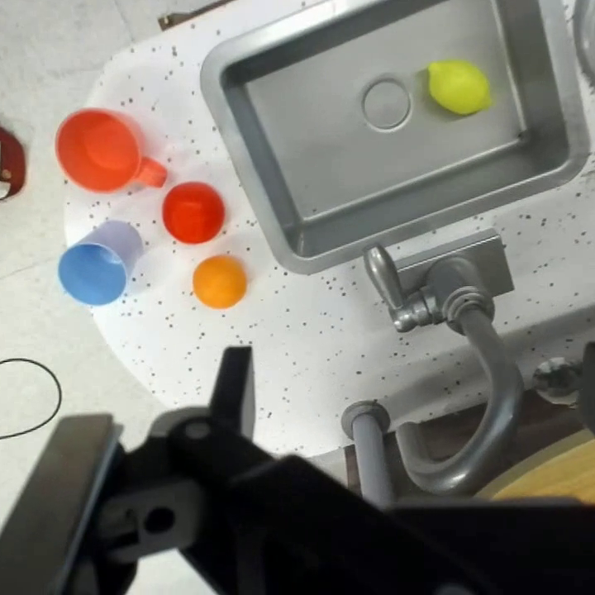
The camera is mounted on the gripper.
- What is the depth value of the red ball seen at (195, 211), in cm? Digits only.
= 43.3
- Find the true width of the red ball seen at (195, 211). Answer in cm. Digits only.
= 4.4
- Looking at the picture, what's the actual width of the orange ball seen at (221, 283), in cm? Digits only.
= 4.1
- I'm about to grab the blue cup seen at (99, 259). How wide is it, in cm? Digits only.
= 4.5
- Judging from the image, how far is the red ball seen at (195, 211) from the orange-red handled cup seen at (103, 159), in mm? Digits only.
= 82
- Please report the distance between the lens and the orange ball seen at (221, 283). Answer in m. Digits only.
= 0.458
